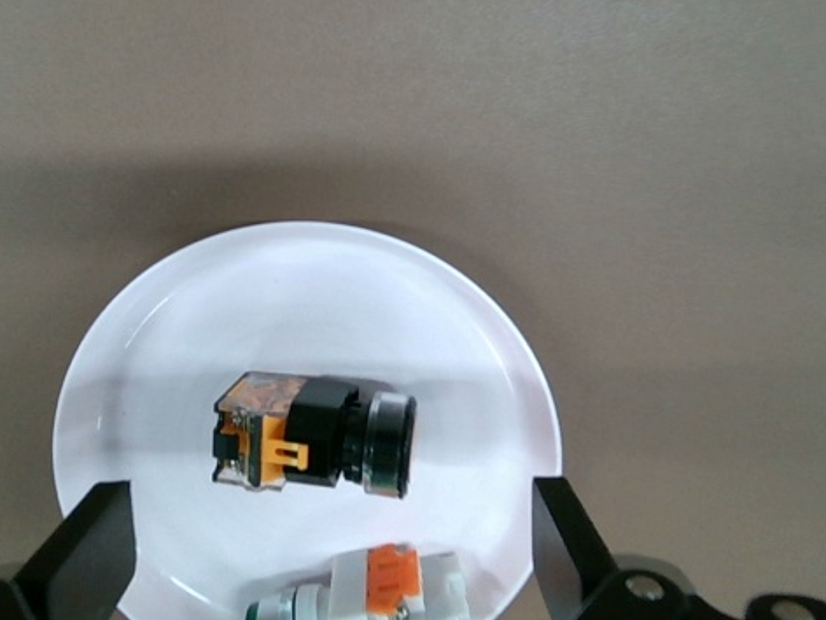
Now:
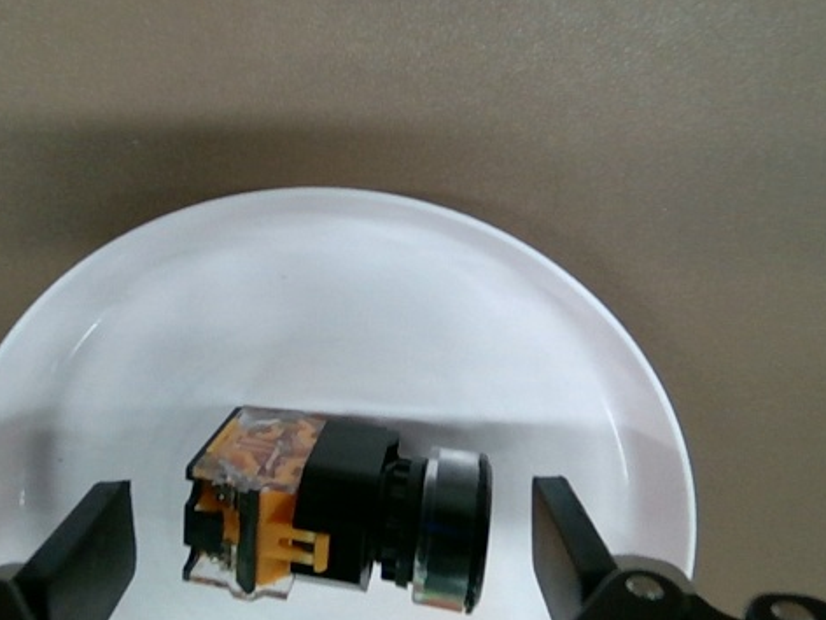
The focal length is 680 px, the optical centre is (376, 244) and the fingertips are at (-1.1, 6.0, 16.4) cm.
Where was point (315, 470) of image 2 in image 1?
[299, 405]
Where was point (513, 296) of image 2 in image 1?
[434, 291]
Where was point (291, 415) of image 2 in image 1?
[283, 377]
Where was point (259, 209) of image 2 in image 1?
[260, 236]
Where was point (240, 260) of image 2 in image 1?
[248, 270]
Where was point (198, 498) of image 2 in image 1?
[222, 425]
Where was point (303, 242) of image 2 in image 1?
[291, 257]
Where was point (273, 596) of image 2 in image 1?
[273, 489]
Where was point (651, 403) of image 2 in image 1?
[528, 362]
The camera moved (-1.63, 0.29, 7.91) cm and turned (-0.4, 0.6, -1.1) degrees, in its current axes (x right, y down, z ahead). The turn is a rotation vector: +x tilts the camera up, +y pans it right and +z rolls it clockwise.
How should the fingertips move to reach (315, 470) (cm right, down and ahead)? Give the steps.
Match in image 1: (299, 405)
Lens distortion: small
Corrected for the turn = (299, 405) rotated by (0.4, -0.6, 1.1) degrees = (289, 399)
Shift in y = 399 − 470 = -71 px
Pixels from centre = 399 − 244 = 155 px
Depth = (focal length × move down − pixels from centre × move ahead) ÷ shift = (680 × 0.29 − 155 × 7.91) ÷ (-71) = (197.2 − 1226.05) ÷ (-71) = -1028.85 ÷ (-71) = 14.5 cm
Right of the camera = (x − centre x) × depth ÷ focal length = (315 − 376) × 14.5 ÷ 680 = -1.3 cm
Down from the camera = (y − centre y) × depth ÷ focal length = (470 − 244) × 14.5 ÷ 680 = 4.8 cm
From the fingertips = (right, down, depth) − fingertips = (-1.3, 4.8, 14.5) − (-1.1, 6.0, 16.4) = (-0.2, -1.2, -1.9) cm
Would the fingertips close on that exact spot? maybe
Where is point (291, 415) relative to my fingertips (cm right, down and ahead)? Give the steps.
Match in image 1: (283, 377)
Lens distortion: small
Corrected for the turn = (283, 377) rotated by (0.4, -0.6, 1.1) degrees = (273, 370)
Shift in y = 370 − 415 = -45 px
Pixels from centre = 370 − 244 = 126 px
Depth = (focal length × move down − pixels from centre × move ahead) ÷ shift = (680 × 0.29 − 126 × 7.91) ÷ (-45) = (197.2 − 996.66) ÷ (-45) = -799.46 ÷ (-45) = 17.8 cm
Right of the camera = (x − centre x) × depth ÷ focal length = (291 − 376) × 17.8 ÷ 680 = -2.2 cm
Down from the camera = (y − centre y) × depth ÷ focal length = (415 − 244) × 17.8 ÷ 680 = 4.5 cm
From the fingertips = (right, down, depth) − fingertips = (-2.2, 4.5, 17.8) − (-1.1, 6.0, 16.4) = (-1.1, -1.5, 1.4) cm
Would the fingertips close on that exact spot? no
